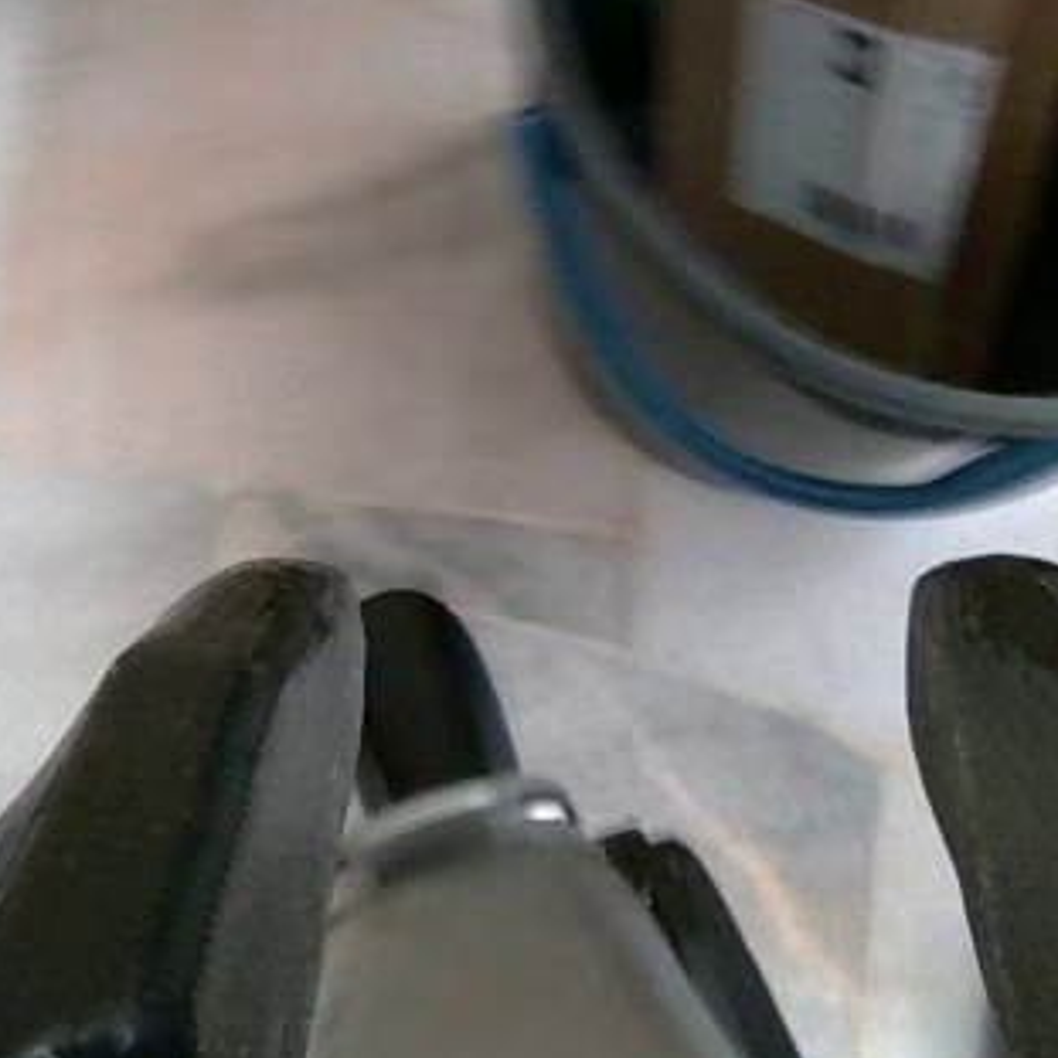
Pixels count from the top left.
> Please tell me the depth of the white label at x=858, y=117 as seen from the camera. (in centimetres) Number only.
49.4
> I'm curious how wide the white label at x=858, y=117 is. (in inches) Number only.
3.7
